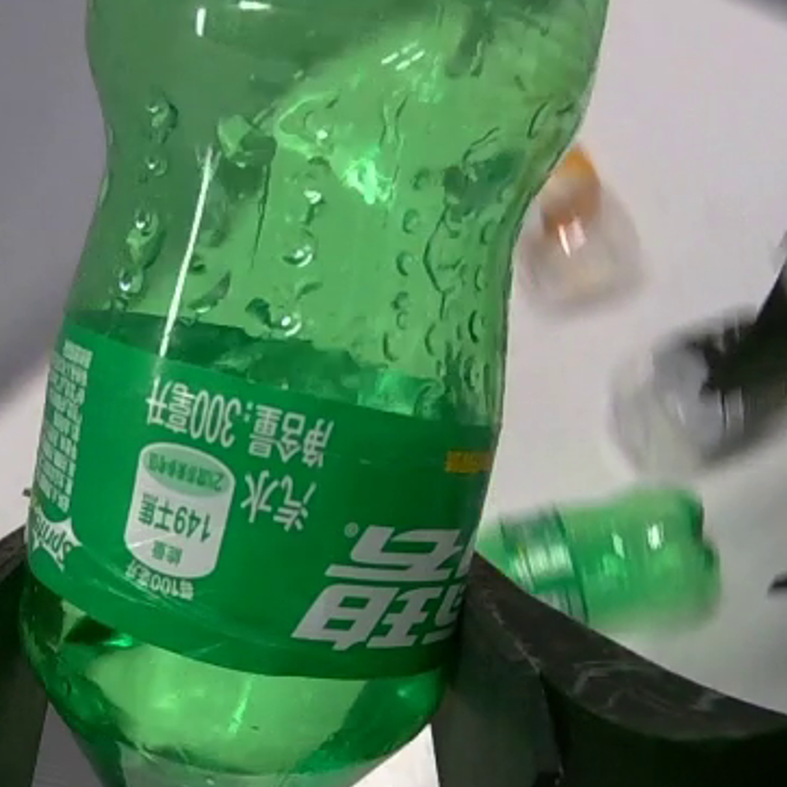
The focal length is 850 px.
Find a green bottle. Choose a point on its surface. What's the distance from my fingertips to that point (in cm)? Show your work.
Where the fingertips would meet: at (241, 542), depth ≈ 14.9 cm
Green bottle: at (343, 100), depth ≈ 9.0 cm
Forward = object depth - fingertip depth = 9.0 - 14.9 = -5.9 cm
Right of the fingertips ≈ 1.3 cm
Down from the fingertips ≈ -5.4 cm
Straight-line distance = √(forward² + right² + down²) = √((-5.9)² + 1.3² + (-5.4)²) = 8.1 cm
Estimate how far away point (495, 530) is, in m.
0.441
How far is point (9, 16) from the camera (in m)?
0.445
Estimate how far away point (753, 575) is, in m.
0.439
